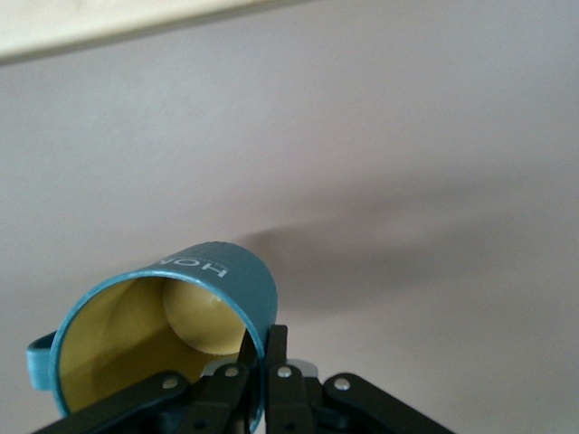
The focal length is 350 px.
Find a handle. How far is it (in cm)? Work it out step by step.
Location: (39, 363)
Endpoints: (37, 389), (41, 337)
Span in pixels = sqrt((41 - 37)^2 + (389 - 337)^2) = 52 px
Physical span ≈ 2.2 cm
Depth = focal length * physical span / span in pixels = 350 * 2.2 / 52 = 14.8 cm
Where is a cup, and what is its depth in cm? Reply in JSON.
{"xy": [173, 308], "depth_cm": 21.7}
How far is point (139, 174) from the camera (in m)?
0.294
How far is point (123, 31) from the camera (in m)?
0.264
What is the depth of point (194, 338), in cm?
21.9
